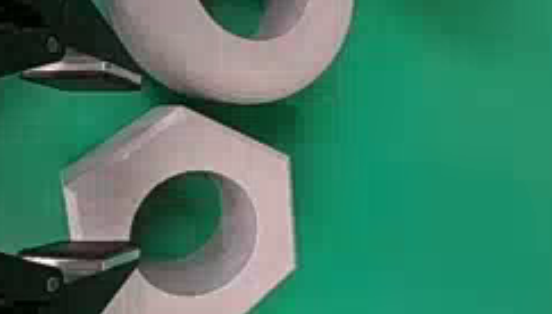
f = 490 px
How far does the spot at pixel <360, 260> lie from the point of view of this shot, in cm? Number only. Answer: 29.5
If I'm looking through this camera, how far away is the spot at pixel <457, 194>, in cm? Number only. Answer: 32.1
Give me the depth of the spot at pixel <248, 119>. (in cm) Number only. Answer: 26.0
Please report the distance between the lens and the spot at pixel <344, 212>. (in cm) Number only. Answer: 28.7
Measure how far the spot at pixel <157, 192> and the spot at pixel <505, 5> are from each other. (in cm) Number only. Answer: 25.7
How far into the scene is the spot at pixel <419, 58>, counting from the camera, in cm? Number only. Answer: 29.8
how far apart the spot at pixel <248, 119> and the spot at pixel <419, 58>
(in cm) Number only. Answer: 11.7
